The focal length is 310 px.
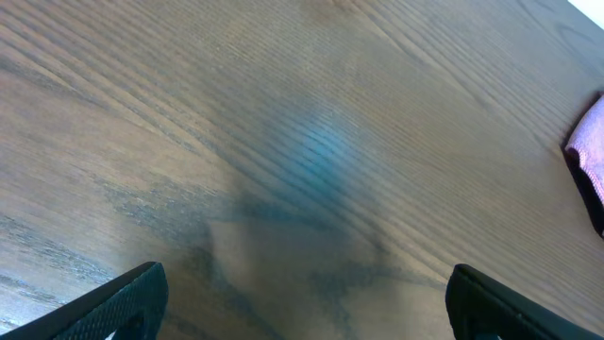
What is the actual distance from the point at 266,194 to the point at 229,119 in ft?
0.167

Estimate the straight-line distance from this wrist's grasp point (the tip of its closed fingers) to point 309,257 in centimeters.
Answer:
8.3

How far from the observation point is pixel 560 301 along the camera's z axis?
0.242 meters

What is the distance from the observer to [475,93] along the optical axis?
0.295m

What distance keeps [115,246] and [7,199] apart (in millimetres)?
49

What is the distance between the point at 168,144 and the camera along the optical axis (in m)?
0.168

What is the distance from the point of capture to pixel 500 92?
1.028 ft

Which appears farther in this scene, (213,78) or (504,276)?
(504,276)

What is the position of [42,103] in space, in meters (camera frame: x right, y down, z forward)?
(-0.130, -0.034, 0.151)

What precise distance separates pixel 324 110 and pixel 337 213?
2.89 inches

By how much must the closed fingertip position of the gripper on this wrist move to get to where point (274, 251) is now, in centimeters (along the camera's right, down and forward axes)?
(-1.6, 1.1, 7.5)

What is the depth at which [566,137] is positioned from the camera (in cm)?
33.3

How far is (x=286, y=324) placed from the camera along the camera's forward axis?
160mm

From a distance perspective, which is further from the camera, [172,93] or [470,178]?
[470,178]

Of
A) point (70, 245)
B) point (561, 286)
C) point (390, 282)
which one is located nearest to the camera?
point (70, 245)

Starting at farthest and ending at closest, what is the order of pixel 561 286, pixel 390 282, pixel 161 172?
pixel 561 286, pixel 390 282, pixel 161 172

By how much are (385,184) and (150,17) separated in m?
0.187

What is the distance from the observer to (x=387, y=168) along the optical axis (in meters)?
0.221

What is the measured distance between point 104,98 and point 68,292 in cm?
9.6

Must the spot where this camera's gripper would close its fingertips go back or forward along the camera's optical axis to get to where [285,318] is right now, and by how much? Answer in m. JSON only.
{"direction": "forward", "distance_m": 0.065}

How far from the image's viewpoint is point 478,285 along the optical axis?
7.8 centimetres

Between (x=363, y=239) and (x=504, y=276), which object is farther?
(x=504, y=276)

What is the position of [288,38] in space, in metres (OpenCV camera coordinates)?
(-0.012, -0.098, 0.226)

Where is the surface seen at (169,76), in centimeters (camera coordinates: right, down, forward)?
(-8.0, -5.6, 18.1)

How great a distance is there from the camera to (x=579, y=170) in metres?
0.318

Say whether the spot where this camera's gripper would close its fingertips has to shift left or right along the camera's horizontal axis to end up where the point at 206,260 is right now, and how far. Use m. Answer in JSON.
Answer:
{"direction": "left", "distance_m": 0.049}

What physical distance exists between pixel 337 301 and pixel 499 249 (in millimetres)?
148
